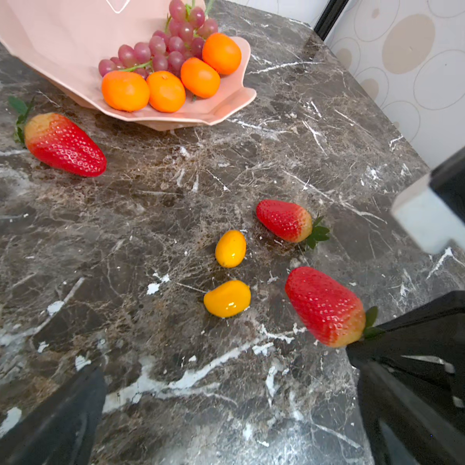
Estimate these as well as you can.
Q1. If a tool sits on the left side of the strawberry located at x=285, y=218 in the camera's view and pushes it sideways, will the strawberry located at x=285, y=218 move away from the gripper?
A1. Yes

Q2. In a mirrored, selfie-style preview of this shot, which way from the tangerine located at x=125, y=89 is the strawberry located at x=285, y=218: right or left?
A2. Left

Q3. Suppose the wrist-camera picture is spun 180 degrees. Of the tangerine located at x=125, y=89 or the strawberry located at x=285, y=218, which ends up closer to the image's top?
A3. The strawberry

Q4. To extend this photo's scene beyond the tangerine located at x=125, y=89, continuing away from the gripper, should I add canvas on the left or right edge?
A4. Left

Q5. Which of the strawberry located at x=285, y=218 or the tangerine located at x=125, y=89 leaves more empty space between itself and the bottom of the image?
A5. The tangerine

